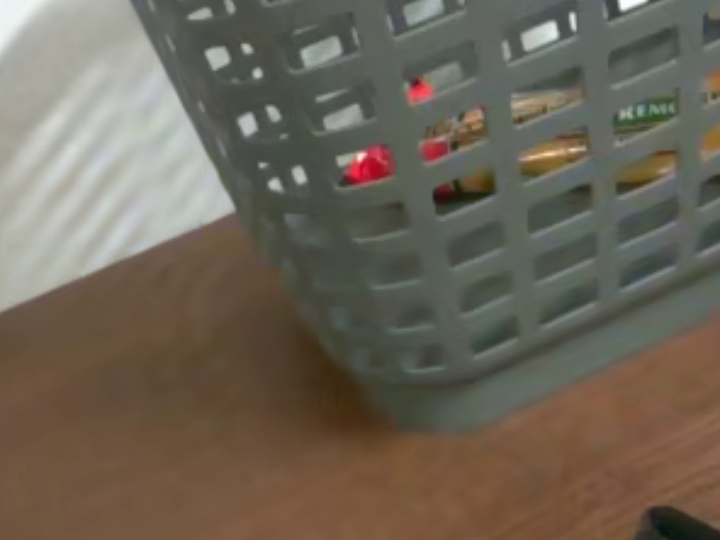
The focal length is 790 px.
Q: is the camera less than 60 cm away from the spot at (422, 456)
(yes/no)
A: Yes
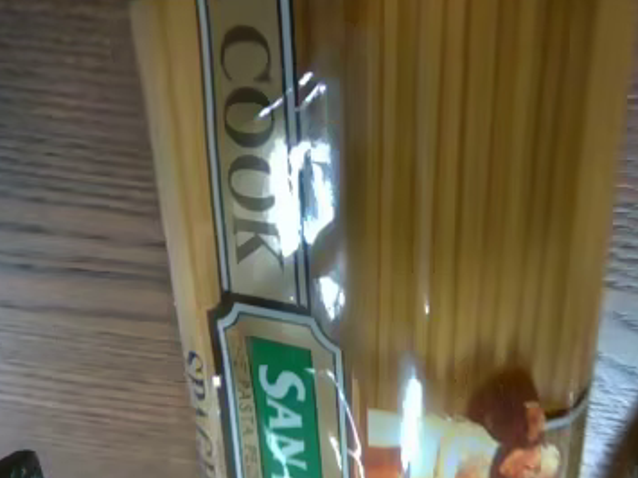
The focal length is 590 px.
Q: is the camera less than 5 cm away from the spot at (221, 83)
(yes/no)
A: No
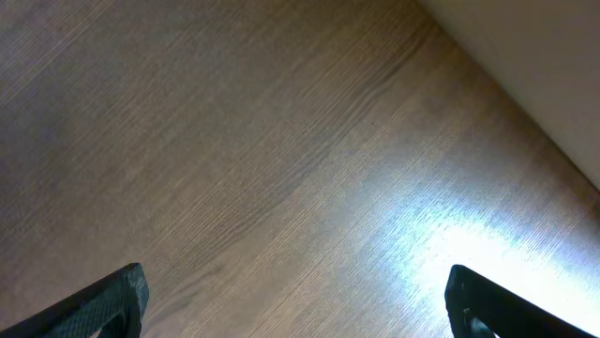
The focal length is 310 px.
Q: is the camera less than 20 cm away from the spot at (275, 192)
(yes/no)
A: No
